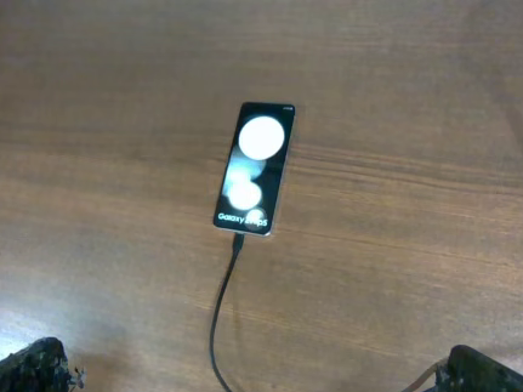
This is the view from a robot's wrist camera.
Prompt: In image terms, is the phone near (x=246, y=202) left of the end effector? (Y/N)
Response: Y.

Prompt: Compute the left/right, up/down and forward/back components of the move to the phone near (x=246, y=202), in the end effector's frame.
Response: Left by 1.6 cm, down by 10.6 cm, forward by 36.0 cm.

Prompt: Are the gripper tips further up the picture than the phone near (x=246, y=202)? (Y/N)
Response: N.

